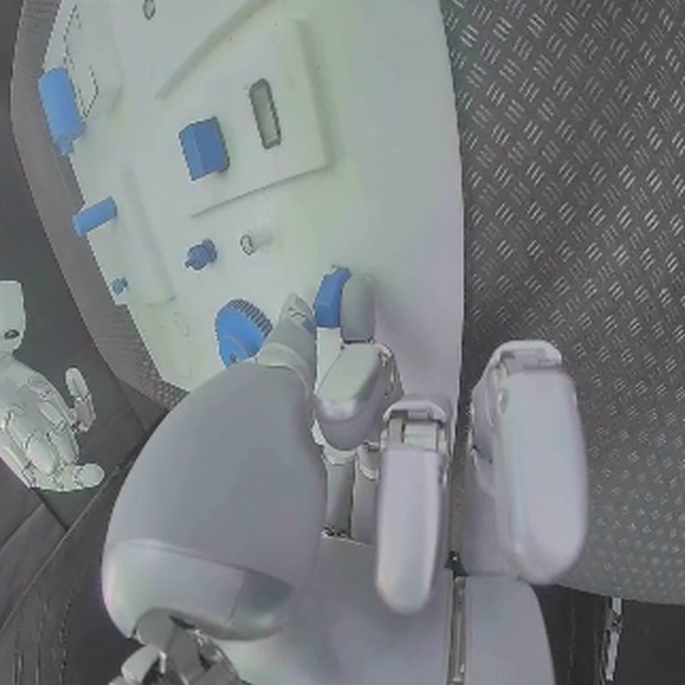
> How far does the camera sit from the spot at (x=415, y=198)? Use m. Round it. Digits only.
0.11
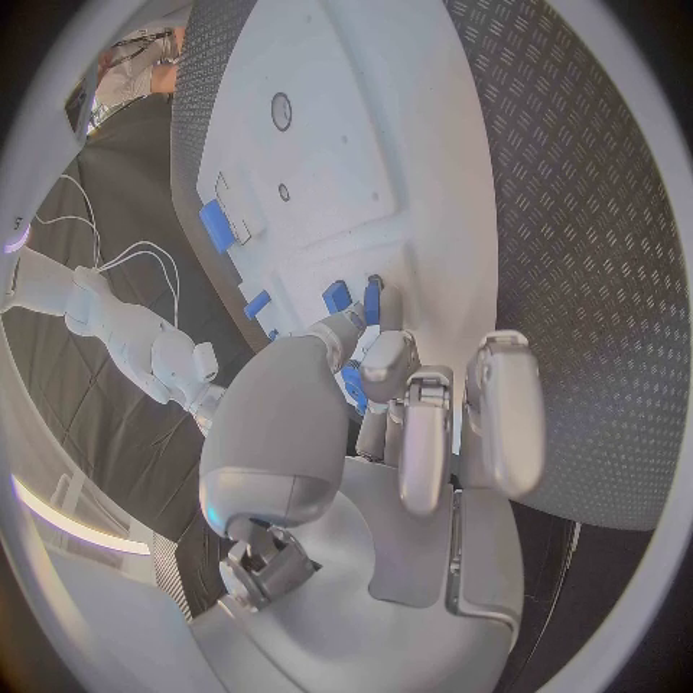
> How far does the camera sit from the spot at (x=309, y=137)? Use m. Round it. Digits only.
0.10
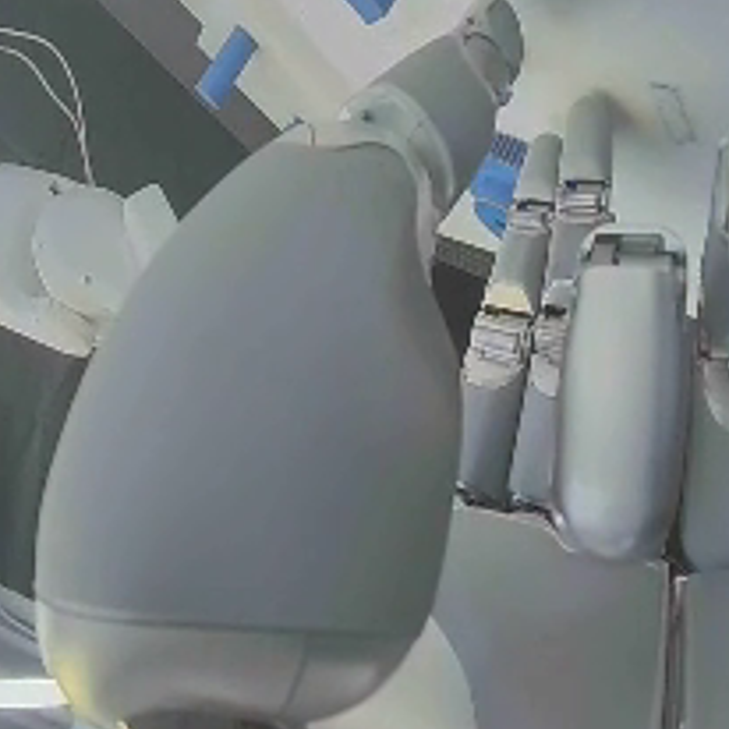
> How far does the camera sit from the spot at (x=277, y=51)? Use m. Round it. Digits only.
0.22
